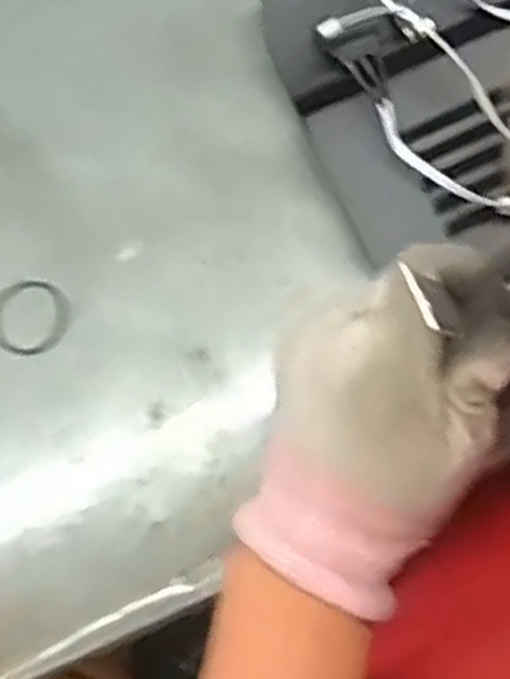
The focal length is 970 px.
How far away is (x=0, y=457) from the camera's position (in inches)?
15.56

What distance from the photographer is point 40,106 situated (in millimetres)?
421

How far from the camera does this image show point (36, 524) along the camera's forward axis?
1.262 ft

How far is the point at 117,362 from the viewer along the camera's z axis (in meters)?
0.405

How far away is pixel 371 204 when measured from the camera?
40.1cm

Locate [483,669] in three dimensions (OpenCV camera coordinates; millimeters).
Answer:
(102, 144, 457)

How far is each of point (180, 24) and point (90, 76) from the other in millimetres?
48

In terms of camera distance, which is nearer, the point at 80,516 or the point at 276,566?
the point at 276,566

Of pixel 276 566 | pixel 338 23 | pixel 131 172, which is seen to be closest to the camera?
pixel 276 566

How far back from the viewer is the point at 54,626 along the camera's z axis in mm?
384

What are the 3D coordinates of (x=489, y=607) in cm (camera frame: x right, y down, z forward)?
(11.1, 12.4, 48.0)

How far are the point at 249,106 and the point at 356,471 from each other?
174 millimetres

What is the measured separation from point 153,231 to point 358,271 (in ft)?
0.292

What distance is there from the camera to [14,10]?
17.01 inches

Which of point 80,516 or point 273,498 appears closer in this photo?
point 273,498

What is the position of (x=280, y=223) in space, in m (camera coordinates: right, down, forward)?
(0.011, -0.050, 0.408)

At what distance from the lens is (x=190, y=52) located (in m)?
0.421

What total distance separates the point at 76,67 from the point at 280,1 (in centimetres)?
9.8

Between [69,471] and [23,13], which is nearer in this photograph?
[69,471]

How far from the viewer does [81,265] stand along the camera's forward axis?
1.353 ft

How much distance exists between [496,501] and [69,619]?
239 millimetres

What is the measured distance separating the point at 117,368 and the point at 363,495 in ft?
0.417

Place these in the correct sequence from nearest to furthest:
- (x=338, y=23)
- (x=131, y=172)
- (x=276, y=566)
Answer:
1. (x=276, y=566)
2. (x=338, y=23)
3. (x=131, y=172)
